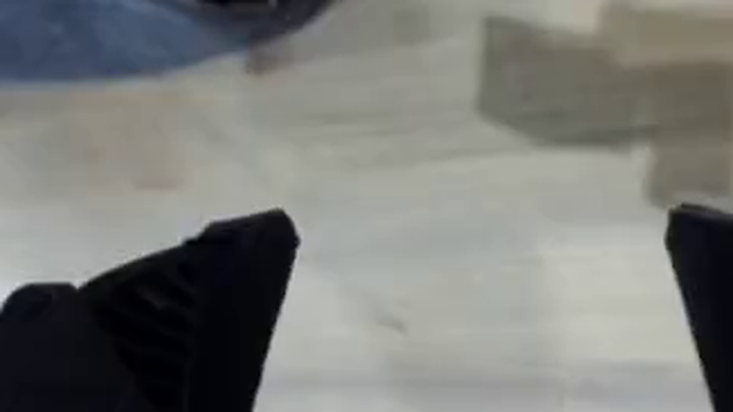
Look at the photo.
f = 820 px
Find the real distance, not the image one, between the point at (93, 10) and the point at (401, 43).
~0.108 meters
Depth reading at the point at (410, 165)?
0.336 meters.
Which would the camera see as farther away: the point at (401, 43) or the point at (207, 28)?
The point at (401, 43), it's more distant.
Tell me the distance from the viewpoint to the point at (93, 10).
The camera is 0.280 meters from the point at (93, 10).
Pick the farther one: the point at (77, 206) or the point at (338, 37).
The point at (77, 206) is the more distant one.
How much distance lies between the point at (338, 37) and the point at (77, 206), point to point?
Best guess: 0.187 meters.
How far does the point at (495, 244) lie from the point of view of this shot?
0.332 meters.
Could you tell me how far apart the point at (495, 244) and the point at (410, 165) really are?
Best guess: 0.047 meters.
